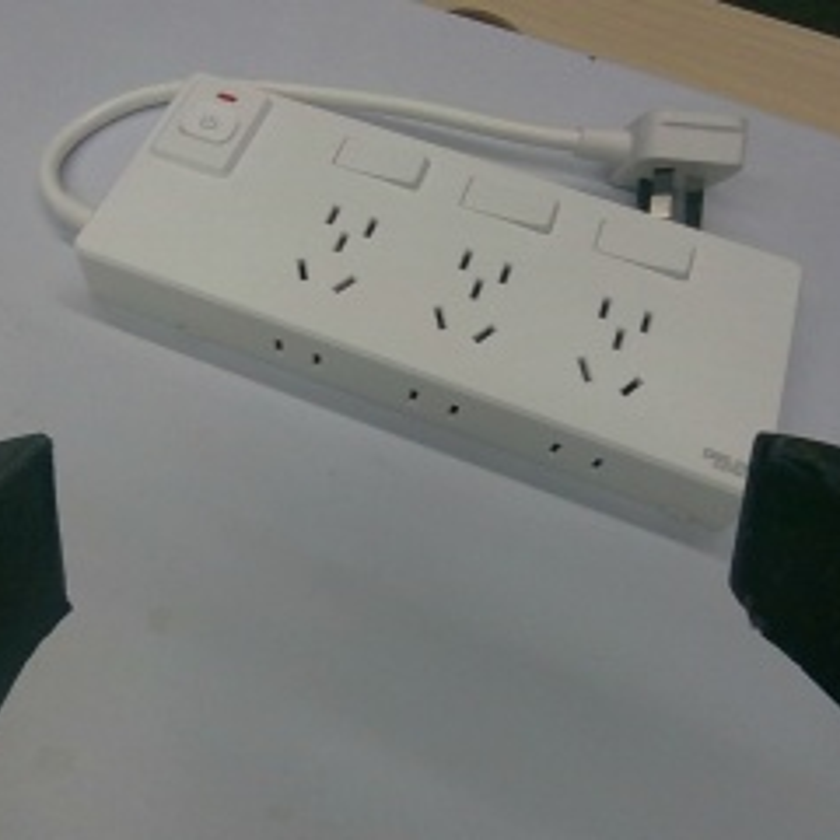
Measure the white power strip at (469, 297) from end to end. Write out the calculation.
Real size ~ 21.1 cm
Opposite edges: (122, 176), (779, 406)
Size in the image = sqrt((779 - 122)**2 + (406 - 176)**2) = 696 px
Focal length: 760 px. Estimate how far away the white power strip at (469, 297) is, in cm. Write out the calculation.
Distance = focal length * real size / size in the image = 760 * 21.1 / 696 = 23.0 cm
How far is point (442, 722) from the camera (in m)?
0.198
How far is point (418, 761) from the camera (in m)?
0.194
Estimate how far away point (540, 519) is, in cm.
22.4
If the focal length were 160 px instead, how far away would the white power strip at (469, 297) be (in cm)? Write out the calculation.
Distance = focal length * real size / size in the image = 160 * 21.1 / 696 = 4.9 cm
